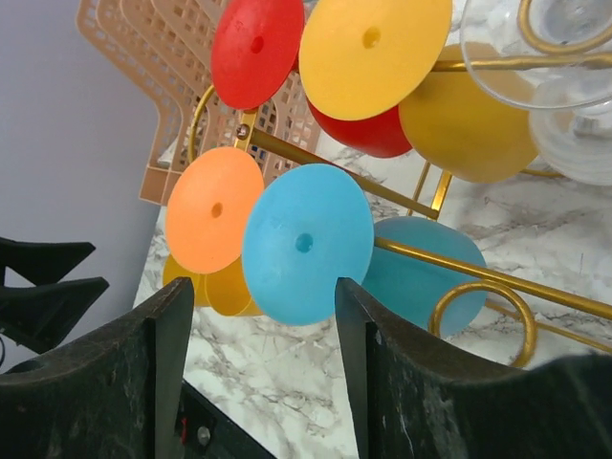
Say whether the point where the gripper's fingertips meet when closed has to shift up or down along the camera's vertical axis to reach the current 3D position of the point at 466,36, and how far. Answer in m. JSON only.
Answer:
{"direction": "up", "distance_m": 0.089}

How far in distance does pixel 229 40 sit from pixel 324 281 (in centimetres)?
15.9

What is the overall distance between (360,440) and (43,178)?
0.82 meters

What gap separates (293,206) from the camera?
20.0 cm

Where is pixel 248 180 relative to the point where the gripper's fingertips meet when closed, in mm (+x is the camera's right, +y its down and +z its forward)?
(-18, -47, 79)

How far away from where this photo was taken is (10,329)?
13.93 inches

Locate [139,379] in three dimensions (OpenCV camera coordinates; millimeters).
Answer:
(-37, 33, 89)

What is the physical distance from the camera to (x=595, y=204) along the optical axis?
416 millimetres

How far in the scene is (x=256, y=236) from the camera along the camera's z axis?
0.21 metres

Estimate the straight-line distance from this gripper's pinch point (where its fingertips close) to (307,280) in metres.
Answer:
0.04

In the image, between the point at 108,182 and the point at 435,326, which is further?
the point at 108,182

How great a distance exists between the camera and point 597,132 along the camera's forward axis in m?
0.21

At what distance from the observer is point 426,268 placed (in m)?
0.24

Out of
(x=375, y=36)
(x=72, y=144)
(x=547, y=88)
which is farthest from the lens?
(x=72, y=144)

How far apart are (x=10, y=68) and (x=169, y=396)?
2.569 ft

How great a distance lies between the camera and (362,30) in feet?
0.62

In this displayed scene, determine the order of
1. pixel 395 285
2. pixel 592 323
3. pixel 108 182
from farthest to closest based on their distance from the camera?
pixel 108 182 > pixel 592 323 > pixel 395 285

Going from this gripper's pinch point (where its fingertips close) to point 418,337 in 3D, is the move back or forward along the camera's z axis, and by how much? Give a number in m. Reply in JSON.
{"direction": "back", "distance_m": 0.058}

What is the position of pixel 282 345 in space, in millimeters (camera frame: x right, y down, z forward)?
(-35, 173, 617)

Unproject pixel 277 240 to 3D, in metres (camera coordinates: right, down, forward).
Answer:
(-0.014, 0.005, 0.202)

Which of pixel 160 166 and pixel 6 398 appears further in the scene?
pixel 160 166

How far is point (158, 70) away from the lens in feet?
2.21

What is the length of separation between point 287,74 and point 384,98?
2.45 inches

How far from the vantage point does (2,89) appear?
2.169 ft

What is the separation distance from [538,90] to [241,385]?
61.7cm

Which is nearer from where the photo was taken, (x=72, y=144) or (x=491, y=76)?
(x=491, y=76)

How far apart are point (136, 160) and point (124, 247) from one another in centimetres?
19.1
